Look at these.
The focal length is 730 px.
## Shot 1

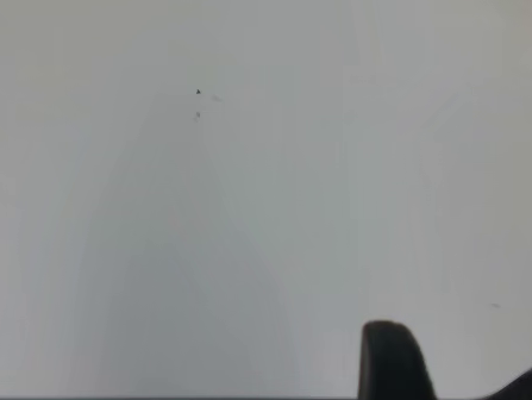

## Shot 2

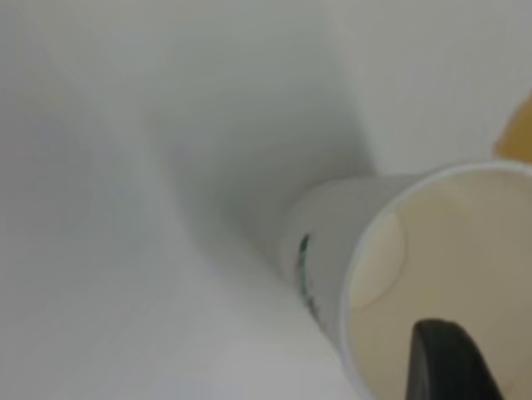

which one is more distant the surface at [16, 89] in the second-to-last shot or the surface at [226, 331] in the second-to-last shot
surface at [16, 89] in the second-to-last shot
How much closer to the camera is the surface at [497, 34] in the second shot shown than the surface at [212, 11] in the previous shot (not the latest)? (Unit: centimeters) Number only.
24.7
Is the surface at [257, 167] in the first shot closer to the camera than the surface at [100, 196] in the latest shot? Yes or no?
no
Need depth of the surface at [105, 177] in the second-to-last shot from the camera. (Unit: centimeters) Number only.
52.5
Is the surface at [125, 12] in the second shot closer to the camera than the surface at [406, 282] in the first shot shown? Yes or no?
yes
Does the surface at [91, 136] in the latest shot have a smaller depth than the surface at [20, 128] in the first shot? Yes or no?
yes
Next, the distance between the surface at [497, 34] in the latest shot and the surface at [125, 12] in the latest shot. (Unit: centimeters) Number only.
17.4
